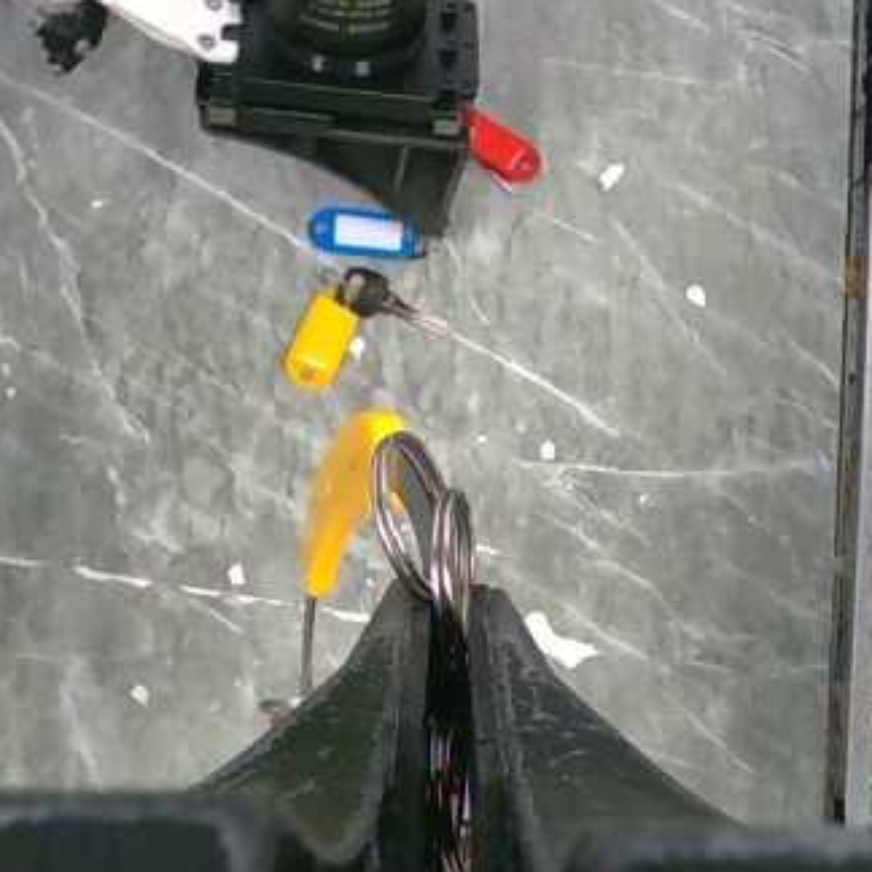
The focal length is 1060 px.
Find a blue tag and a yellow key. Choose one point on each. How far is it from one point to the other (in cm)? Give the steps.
Blue tag: at (345, 230), depth ≈ 47.2 cm
Yellow key: at (321, 343), depth ≈ 45.4 cm
Gap across the image ≈ 5.4 cm
Depth gap = 47.2 − 45.4 = 1.8 cm
Straight-line distance = √(gap across the image² + depth gap²) = √(5.4² + 1.8²) = 5.7 cm
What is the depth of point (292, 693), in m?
0.421
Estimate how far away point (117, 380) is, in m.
0.445
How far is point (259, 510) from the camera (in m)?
0.438
